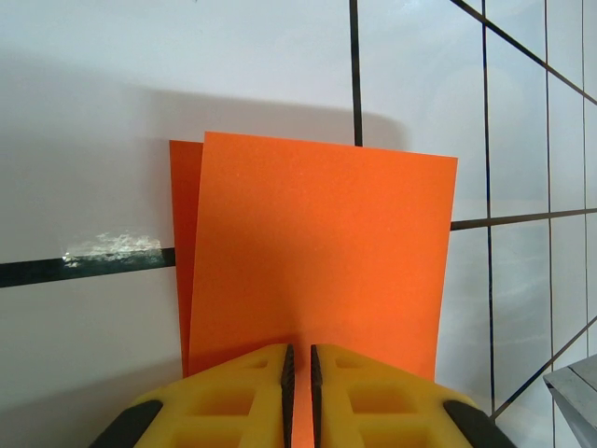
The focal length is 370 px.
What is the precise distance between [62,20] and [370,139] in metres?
0.09

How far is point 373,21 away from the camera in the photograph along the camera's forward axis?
12.4 cm

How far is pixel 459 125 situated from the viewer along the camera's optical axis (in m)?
0.16

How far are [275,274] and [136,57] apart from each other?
5.5cm

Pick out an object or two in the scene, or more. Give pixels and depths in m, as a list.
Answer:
- paper (317,253): 0.094 m

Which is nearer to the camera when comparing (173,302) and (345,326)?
(173,302)

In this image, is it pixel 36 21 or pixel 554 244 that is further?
pixel 554 244

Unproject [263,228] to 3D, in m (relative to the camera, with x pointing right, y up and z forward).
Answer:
(-0.008, 0.000, 0.086)

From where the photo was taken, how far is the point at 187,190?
0.08m

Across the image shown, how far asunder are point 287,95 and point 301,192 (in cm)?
2.9

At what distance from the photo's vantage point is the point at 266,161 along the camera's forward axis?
0.275ft

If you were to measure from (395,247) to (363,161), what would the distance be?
0.092 feet

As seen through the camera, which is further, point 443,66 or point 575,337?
point 575,337

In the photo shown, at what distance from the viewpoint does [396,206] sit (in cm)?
10.6

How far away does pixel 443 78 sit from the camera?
0.15 meters

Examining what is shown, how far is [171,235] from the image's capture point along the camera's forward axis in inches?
3.11

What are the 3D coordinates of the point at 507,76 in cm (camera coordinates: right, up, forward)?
(11.7, 8.3, 20.2)

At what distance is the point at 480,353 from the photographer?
17.9cm
